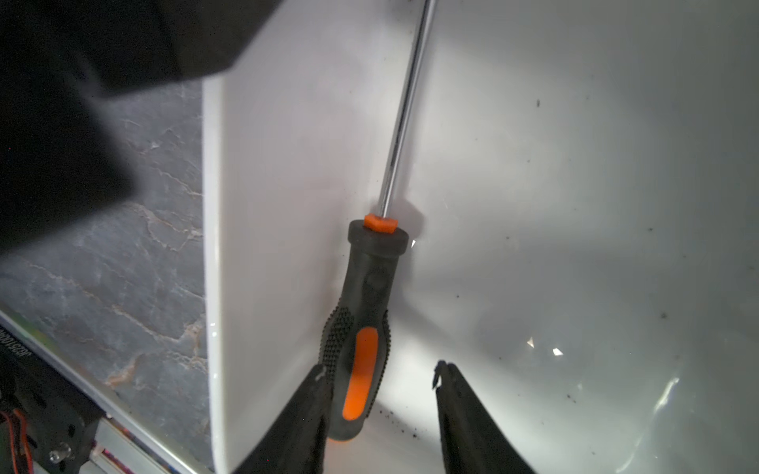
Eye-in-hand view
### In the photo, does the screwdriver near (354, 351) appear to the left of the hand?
yes

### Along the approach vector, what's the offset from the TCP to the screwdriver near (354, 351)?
13 millimeters

